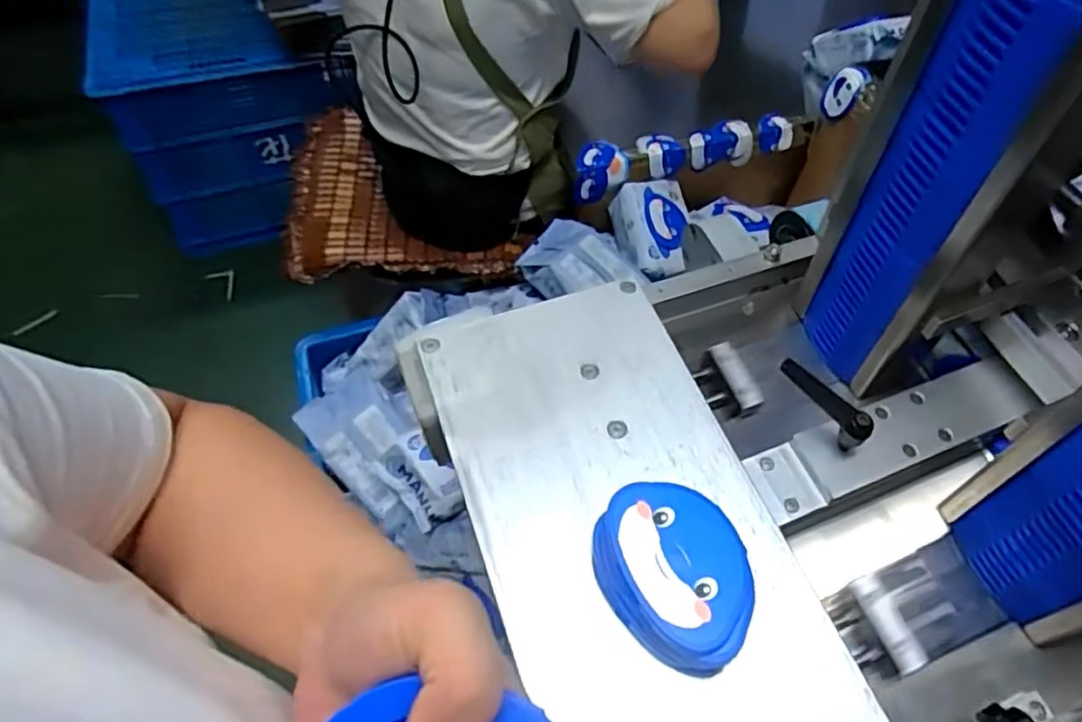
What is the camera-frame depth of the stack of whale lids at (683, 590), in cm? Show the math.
Opposite edges: (673, 483), (673, 670)
True span across the line of sight ~ 11.0 cm
Span in the image = 670 - 483 = 187 px
Focal length ~ 680 px
Depth = focal length * true span / span in the image = 680 * 11.0 / 187 = 40.0 cm
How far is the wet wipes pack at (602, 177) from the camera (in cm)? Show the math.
Opposite edges: (601, 140), (601, 202)
True span across the line of sight ~ 9.4 cm
Span in the image = 202 - 140 = 62 px
Depth = focal length * true span / span in the image = 680 * 9.4 / 62 = 103.1 cm
